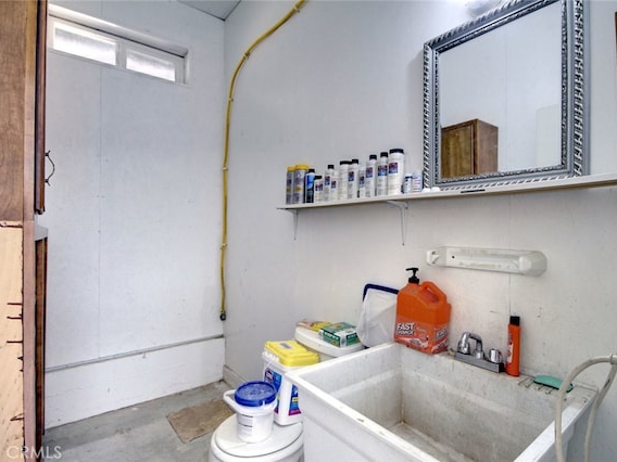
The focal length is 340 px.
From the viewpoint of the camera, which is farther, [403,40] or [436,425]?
[403,40]

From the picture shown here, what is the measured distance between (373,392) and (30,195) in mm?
1230

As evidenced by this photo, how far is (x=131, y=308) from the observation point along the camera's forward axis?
2508 mm

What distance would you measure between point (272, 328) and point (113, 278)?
1209 millimetres

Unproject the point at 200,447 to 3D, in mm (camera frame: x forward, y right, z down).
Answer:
(1967, -626, 1256)

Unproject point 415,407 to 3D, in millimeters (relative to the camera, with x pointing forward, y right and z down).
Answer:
(1256, 403, 664)

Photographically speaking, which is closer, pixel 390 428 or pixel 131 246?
pixel 390 428

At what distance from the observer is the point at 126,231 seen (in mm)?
2485

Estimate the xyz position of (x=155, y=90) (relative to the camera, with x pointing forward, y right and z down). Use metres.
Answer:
(2.58, -1.16, -1.07)

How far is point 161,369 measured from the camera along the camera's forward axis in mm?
2583

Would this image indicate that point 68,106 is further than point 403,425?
Yes

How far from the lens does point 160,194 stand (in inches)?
103

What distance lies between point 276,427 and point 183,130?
2.25 metres

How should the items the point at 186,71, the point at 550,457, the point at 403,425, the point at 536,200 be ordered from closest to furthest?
the point at 550,457, the point at 536,200, the point at 403,425, the point at 186,71

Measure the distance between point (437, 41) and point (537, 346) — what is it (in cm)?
117

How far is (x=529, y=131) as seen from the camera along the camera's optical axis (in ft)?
3.51

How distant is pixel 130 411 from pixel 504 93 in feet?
9.40

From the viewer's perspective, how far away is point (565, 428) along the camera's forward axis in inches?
29.7

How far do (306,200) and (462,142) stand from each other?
32.1 inches

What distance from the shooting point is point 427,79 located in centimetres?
134

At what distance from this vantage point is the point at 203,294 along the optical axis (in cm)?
279

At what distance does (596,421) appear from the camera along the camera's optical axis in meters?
0.92

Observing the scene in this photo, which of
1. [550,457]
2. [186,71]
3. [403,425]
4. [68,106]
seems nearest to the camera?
[550,457]
